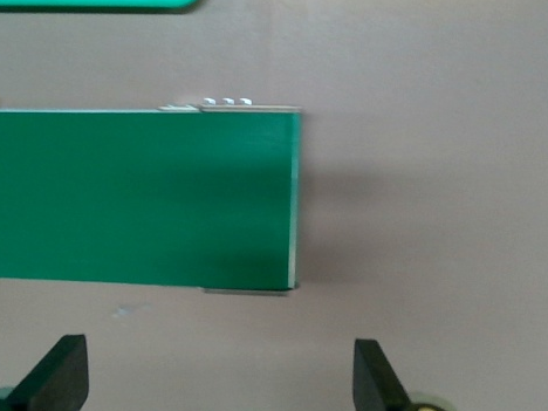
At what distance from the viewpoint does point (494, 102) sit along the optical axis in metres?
0.412

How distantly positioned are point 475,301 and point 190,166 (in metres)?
0.314

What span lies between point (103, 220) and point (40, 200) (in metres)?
0.057

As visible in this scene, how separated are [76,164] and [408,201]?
302 millimetres

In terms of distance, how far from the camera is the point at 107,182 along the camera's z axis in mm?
372

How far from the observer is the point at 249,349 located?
0.487 metres

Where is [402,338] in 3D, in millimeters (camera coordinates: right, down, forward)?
(131, 137, 478)

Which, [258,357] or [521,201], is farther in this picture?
[258,357]

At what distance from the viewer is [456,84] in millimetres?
409

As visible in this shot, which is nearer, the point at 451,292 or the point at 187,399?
the point at 451,292

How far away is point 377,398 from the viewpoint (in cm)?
12.3

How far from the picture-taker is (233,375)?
19.54 inches

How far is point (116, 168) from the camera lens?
1.208 feet

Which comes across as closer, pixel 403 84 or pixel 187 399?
pixel 403 84

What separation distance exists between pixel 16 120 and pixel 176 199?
14.7 centimetres

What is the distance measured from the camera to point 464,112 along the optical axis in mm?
415

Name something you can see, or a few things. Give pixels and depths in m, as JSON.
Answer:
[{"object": "long dark-green conveyor belt", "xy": [88, 196], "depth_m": 0.375}]

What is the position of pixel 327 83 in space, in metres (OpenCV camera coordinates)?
(0.048, -0.111, 0.412)
